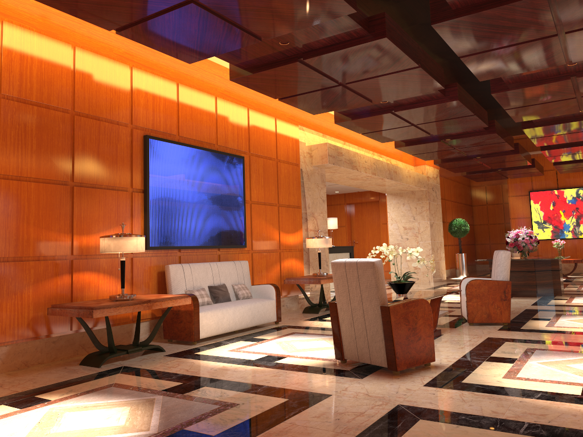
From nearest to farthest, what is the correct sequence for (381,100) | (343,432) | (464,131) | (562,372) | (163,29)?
(343,432), (562,372), (163,29), (381,100), (464,131)

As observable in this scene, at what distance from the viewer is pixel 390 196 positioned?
15.7 metres

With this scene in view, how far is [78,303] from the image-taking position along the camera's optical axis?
16.5 ft

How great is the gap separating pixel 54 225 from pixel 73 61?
1858mm

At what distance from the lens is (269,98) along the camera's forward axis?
352 inches

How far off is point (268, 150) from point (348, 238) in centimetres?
974

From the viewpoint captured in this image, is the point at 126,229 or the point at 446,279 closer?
the point at 126,229

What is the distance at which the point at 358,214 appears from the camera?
18051 millimetres

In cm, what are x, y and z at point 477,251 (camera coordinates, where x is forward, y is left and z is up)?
(2074, -767, -218)

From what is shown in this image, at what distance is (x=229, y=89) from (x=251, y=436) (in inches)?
238

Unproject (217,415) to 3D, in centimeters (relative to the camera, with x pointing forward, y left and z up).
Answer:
(329, 48, -142)

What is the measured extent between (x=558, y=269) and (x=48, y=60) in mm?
9534

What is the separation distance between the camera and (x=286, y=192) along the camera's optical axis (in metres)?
9.11

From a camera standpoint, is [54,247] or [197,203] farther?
[197,203]

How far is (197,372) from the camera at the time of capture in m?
4.49

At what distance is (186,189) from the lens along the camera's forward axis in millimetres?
6910

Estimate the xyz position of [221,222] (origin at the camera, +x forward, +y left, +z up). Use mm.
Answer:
(7458, 1039, -361)

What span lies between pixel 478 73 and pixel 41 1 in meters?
5.12

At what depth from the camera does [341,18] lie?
5110 millimetres

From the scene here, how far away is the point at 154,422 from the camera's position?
3.20 metres

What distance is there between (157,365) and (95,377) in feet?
1.96

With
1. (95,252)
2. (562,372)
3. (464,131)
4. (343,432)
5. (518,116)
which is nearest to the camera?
(343,432)

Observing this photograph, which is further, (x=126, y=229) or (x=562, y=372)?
(x=126, y=229)
